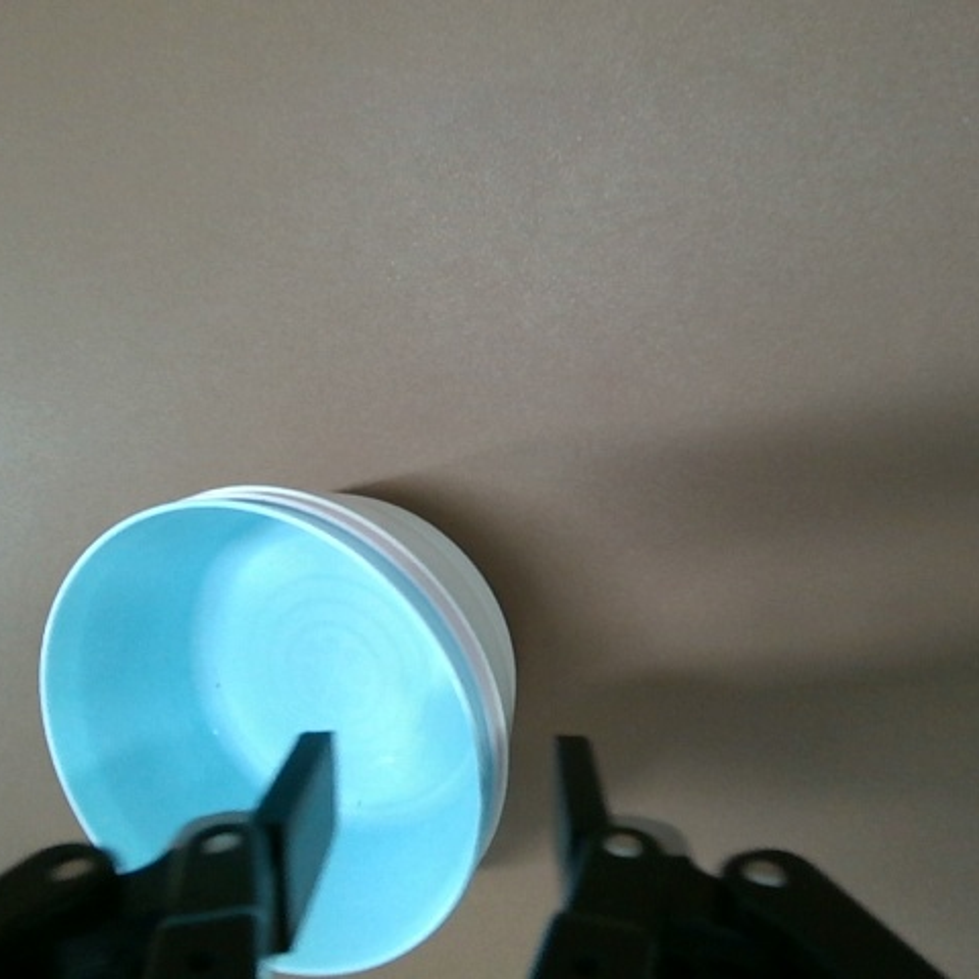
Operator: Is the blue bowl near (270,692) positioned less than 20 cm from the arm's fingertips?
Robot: Yes.
